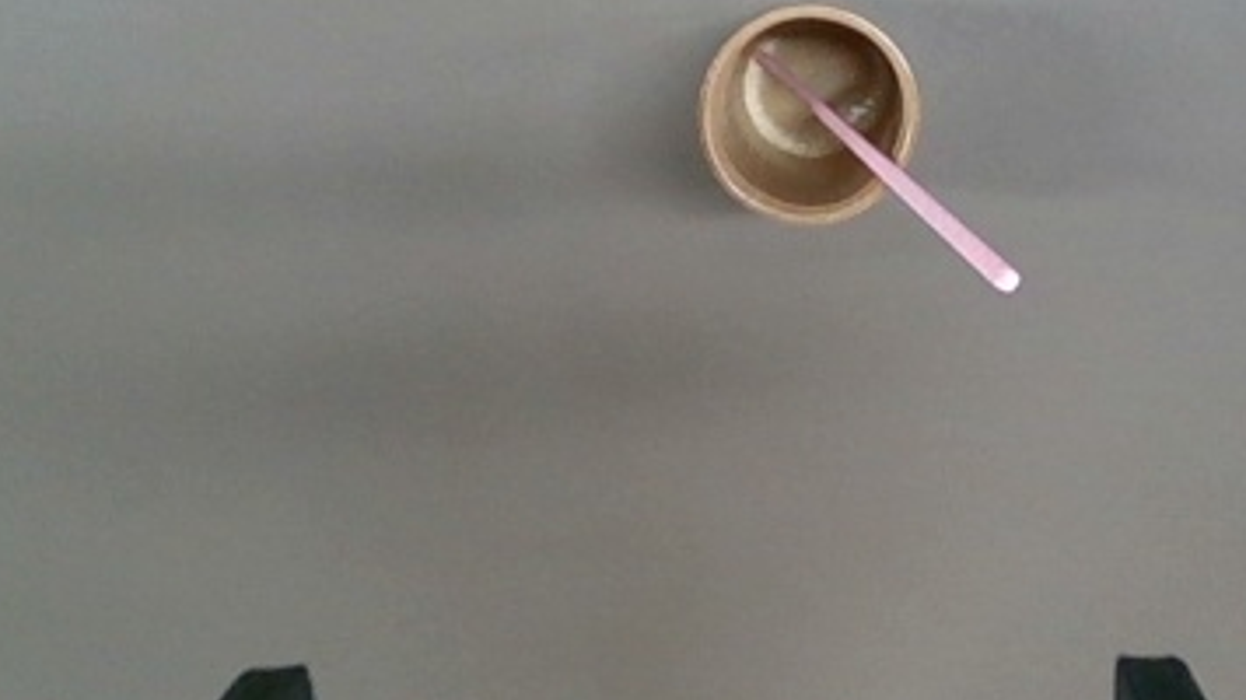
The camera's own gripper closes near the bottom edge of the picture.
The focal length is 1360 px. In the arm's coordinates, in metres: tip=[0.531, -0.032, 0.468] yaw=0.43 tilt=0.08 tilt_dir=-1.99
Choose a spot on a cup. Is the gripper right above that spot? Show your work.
Cup: at (771, 152)
Spot straight below the gripper: (832, 157)
Error right in the image: about -0.026 m
Error up in the image: about 0.002 m
Image right, in the arm's axes = (cos(yaw), sin(yaw)) = (cos(0.43), sin(0.43)) = (0.909, 0.417)
Image up, in the arm's axes = (-sin(yaw), cos(yaw)) = (-0.417, 0.909)
Move = error right * image right + error up * image up = -0.026 * (0.909, 0.417) + 0.002 * (-0.417, 0.909) = (-0.024, -0.009) m
Goal = tip + move = (0.531, -0.032) + (-0.024, -0.009) = (0.507, -0.041) m
Length of the move = sqrt((-0.024)^2 + (-0.009)^2) = 0.026 m
Lined up (within 0.02 m)? 0.026 >= 0.02, so no
